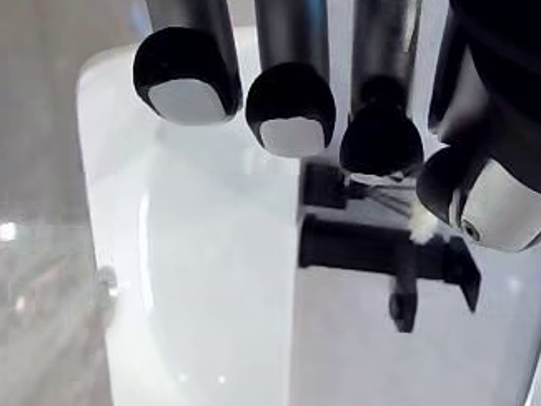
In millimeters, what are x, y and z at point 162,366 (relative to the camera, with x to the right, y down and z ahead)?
(-94, 148, 463)

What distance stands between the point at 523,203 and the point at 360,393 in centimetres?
59.6

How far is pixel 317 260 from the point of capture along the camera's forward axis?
0.49m

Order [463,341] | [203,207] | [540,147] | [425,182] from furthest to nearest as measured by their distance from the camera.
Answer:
[463,341] → [203,207] → [425,182] → [540,147]

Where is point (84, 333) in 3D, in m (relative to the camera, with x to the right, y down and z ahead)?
(-0.040, 0.029, 0.117)

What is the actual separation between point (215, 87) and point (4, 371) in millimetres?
61

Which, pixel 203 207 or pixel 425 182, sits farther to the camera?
pixel 203 207

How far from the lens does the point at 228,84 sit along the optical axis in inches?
3.98

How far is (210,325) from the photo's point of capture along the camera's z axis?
46.3cm

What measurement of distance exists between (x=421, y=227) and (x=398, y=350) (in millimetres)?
207

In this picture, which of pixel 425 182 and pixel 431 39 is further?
pixel 431 39

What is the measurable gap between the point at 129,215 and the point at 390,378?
15.10 inches

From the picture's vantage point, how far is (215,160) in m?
0.41

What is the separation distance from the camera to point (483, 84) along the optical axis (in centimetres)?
6.4

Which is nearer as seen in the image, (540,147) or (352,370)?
(540,147)

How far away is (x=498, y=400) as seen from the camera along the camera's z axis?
57.8 centimetres

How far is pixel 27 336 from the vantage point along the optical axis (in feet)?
0.32

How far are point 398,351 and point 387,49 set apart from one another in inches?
21.29

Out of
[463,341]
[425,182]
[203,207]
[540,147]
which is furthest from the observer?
[463,341]

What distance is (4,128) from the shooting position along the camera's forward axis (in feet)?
0.28

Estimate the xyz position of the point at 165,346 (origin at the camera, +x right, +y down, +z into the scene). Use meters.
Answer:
(-0.091, 0.130, 0.464)

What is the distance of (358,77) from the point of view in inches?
4.35

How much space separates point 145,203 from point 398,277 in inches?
8.31
